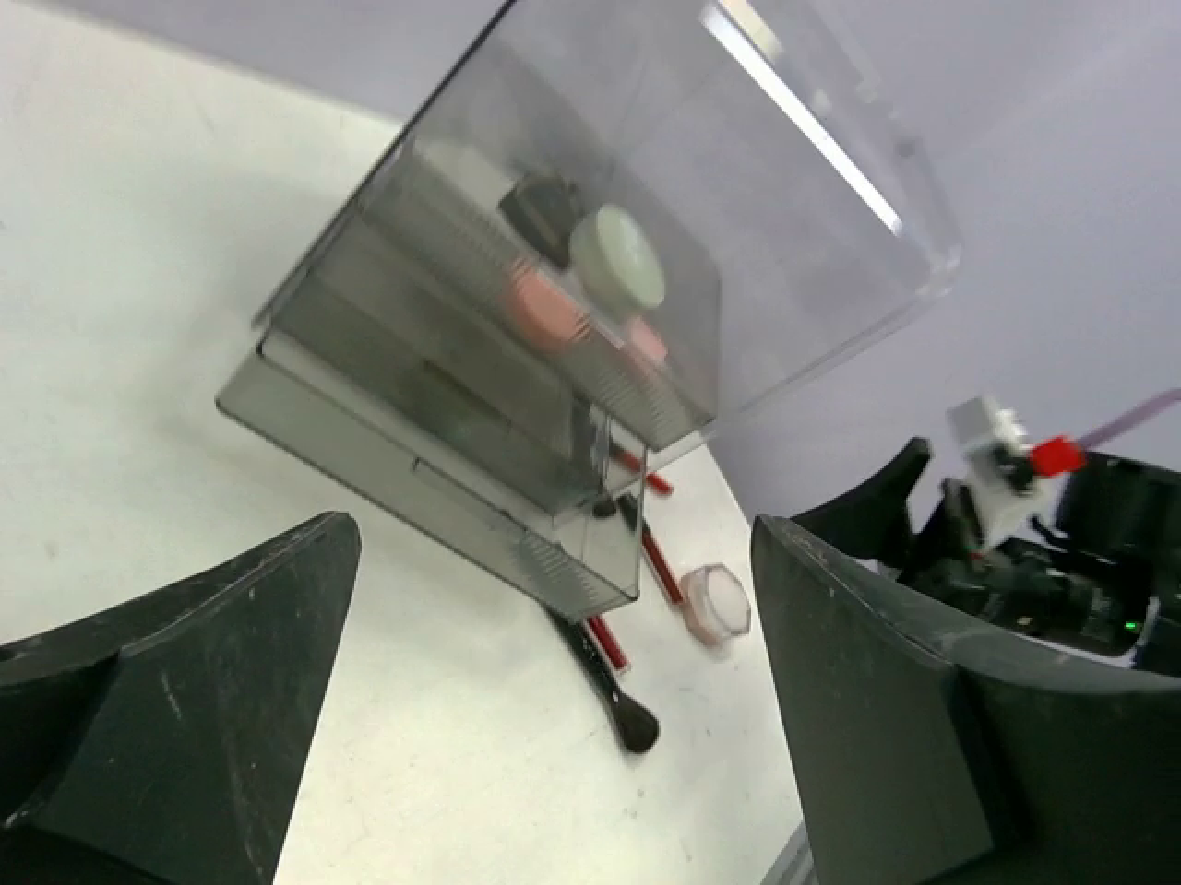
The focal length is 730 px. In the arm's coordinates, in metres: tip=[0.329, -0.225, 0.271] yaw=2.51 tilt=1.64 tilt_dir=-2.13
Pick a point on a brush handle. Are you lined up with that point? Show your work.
Brush handle: at (596, 668)
Spot straight below the gripper: (121, 819)
Gap right in the picture ≈ 0.246 m
Gap up in the picture ≈ 0.151 m
Picture right, in the arm's axes = (cos(yaw), sin(yaw)) = (cos(2.51), sin(2.51)) = (-0.807, 0.590)
Picture up, in the arm's axes = (-sin(yaw), cos(yaw)) = (-0.590, -0.807)
Move = gap right × picture right + gap up × picture up = 0.246 × (-0.807, 0.590) + 0.151 × (-0.590, -0.807) = (-0.288, 0.023) m
New position = tip + move = (0.329, -0.225) + (-0.288, 0.023) = (0.041, -0.202) m
Length of the move = √((-0.288)² + 0.023²) = 0.289 m
Lined up (within 0.02 m)? 0.289 ≥ 0.02, so no
